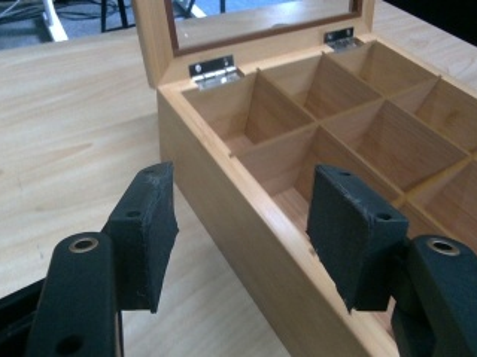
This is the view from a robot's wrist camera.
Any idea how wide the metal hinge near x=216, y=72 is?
2.1 centimeters.
